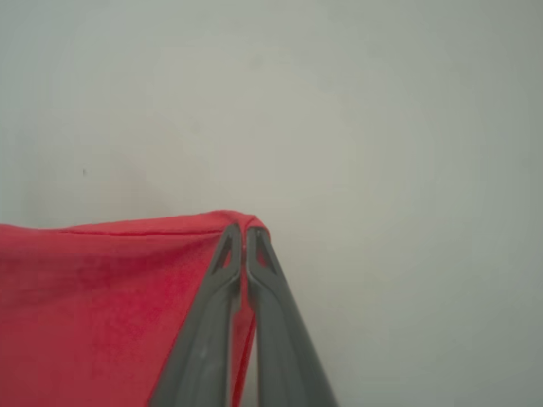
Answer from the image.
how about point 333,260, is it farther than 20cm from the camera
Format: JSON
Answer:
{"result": true}
